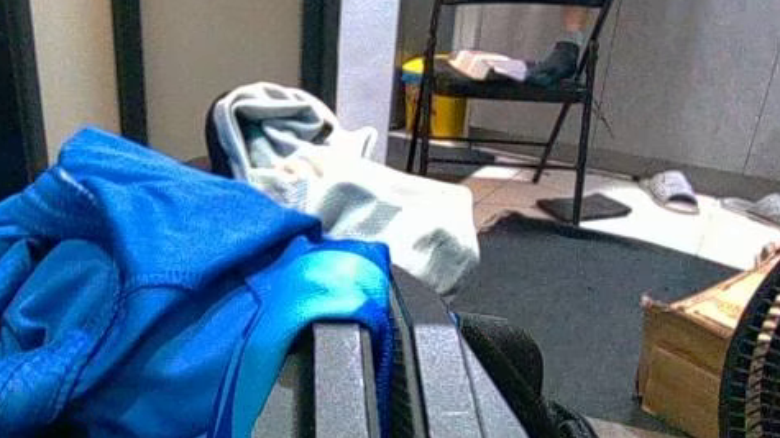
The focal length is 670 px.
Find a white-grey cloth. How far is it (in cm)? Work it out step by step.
Position in the image: (347, 182)
Opposite edges: (215, 103), (478, 255)
Size in the image = sqrt((478 - 215)^2 + (255 - 103)^2) = 304 px
True size: about 17.1 cm
Distance from the camera = focal length * true size / size in the image = 670 * 17.1 / 304 = 37.7 cm
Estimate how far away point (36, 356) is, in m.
0.252
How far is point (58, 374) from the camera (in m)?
0.244
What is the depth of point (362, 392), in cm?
7.5
